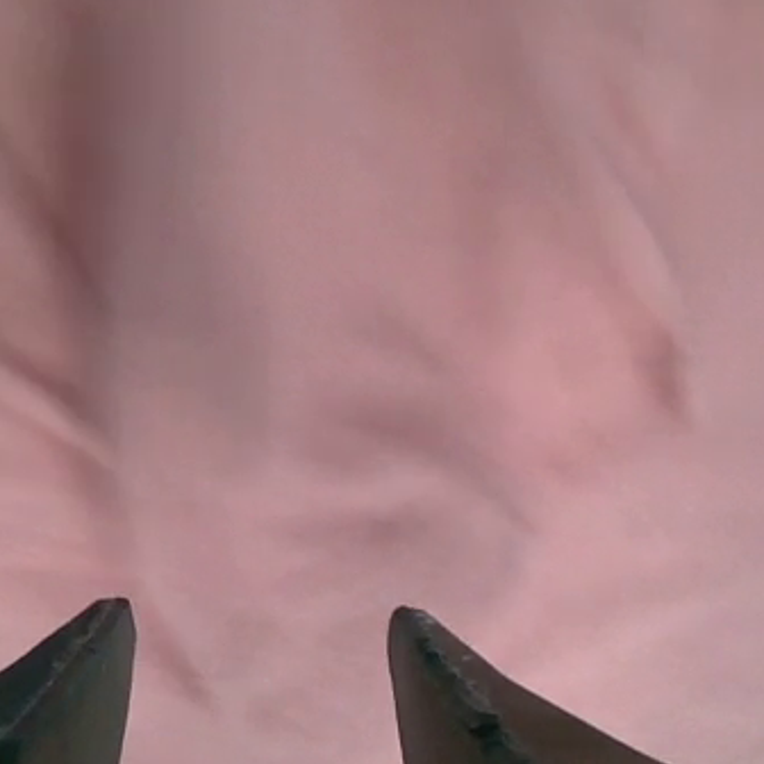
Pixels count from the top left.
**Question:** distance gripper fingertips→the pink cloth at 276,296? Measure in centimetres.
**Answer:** Something like 9.3 cm.

